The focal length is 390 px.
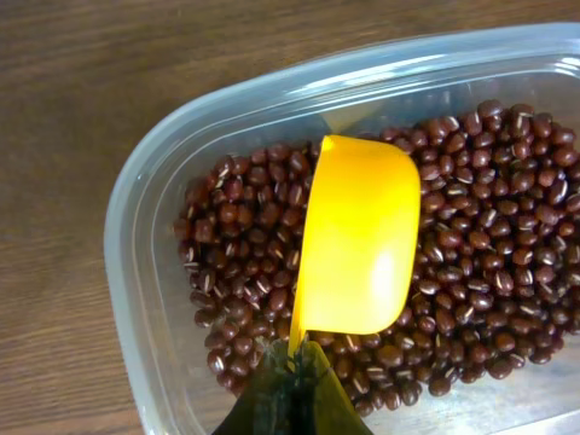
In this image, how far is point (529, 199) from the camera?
0.130 metres

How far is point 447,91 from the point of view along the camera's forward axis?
0.164m

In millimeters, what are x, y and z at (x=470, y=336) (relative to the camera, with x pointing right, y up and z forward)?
(62, -41, 132)

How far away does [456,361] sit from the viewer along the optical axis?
13.0cm

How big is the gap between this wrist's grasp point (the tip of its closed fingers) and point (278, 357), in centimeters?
1.4

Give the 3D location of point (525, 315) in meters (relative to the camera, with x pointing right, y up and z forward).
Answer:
(0.081, -0.034, 0.132)

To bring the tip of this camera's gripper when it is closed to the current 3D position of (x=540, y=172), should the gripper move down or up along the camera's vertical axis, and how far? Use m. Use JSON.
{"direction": "up", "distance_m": 0.050}

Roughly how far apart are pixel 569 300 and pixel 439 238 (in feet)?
0.168

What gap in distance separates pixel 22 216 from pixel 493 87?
210mm

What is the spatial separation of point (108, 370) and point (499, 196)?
0.560ft

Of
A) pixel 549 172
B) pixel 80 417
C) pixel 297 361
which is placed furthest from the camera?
pixel 80 417

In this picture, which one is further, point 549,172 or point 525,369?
point 525,369

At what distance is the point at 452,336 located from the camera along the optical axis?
13.3 centimetres

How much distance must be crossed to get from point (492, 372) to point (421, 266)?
0.044m

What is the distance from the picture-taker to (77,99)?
0.170 m

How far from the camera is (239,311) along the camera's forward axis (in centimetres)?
12.7

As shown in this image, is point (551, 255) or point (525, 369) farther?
point (525, 369)

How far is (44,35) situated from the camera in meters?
0.170

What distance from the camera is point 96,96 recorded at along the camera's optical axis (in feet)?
0.557

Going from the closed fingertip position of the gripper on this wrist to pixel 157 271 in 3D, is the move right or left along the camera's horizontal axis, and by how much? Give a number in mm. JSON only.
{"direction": "left", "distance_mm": 57}

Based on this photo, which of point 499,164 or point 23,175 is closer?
point 499,164

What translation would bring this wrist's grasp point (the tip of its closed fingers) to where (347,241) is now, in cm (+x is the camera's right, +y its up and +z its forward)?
(1.3, 2.9, 0.5)

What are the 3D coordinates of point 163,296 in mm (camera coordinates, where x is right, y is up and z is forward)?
(-53, -33, 165)

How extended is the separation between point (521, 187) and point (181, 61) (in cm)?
14.3

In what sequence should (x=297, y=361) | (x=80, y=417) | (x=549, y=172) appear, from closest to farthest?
(x=297, y=361) → (x=549, y=172) → (x=80, y=417)

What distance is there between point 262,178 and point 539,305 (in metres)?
0.105

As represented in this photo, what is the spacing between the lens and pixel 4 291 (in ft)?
0.553
